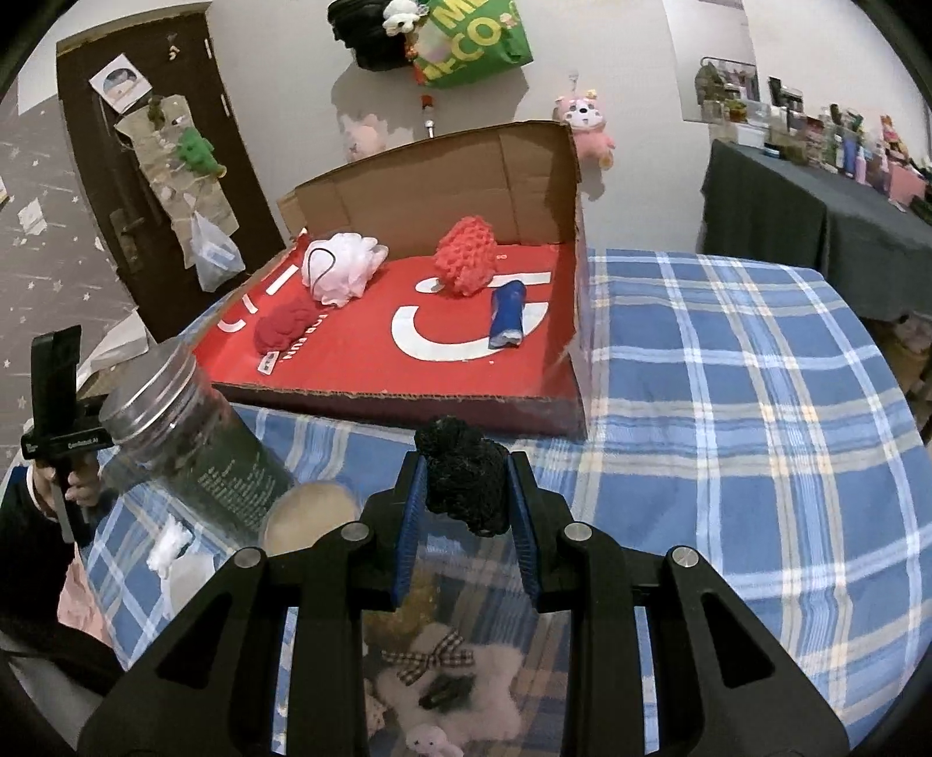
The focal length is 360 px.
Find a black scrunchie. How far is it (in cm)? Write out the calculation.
Location: (467, 463)
Edge pixels: (460, 420), (462, 521)
Apparent span = √((462 - 460)² + (521 - 420)²) = 101 px
Actual span ≈ 3.3 cm
Depth = focal length · actual span / apparent span = 360 · 3.3 / 101 = 11.8 cm
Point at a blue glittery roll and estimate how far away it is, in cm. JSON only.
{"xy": [506, 329], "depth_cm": 25.0}
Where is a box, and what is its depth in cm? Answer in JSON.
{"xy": [406, 356], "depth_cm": 27.9}
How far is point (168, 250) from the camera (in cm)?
98.0
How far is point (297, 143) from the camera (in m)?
1.18
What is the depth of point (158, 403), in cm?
10.1
